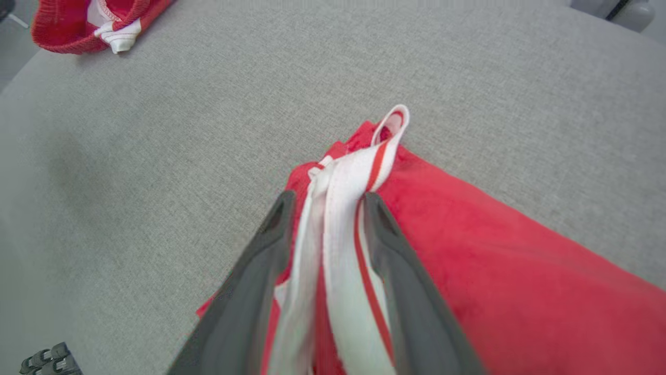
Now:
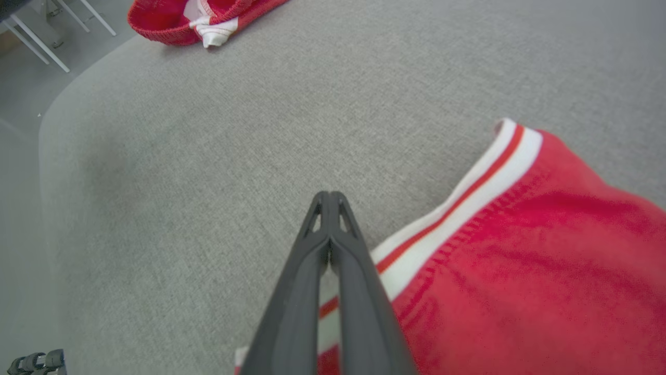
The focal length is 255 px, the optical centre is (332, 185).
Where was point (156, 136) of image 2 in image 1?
[89, 148]
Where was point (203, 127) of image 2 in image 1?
[127, 134]
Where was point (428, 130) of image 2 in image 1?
[304, 112]
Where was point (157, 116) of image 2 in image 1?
[86, 128]
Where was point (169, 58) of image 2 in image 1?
[84, 67]
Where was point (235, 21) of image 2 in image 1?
[137, 22]
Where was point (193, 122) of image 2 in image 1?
[117, 130]
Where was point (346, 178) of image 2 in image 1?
[244, 161]
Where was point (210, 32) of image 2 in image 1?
[116, 39]
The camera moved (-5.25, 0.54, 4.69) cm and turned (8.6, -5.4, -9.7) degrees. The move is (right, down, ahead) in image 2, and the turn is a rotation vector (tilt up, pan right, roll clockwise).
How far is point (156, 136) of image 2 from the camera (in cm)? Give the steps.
Same point in image 1: (89, 148)
Lens distortion: too large to triangulate
Depth ~ 20.0 cm
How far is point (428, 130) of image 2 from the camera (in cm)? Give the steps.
Same point in image 1: (304, 112)
Lens distortion: small
Without the rotation = (304, 112) rotated by (-8.6, 5.4, 9.7) degrees = (338, 151)
Disparity in x = 338 - 428 = -90 px
Pixels from centre = 338 - 332 = 6 px
Depth = (focal length * move right - pixels from centre * move ahead) / disparity = (255 * (-5.25) - 6 * 4.69) / (-90) = (-1338.75 - 28.14) / (-90) = -1366.89 / (-90) = 15.2 cm
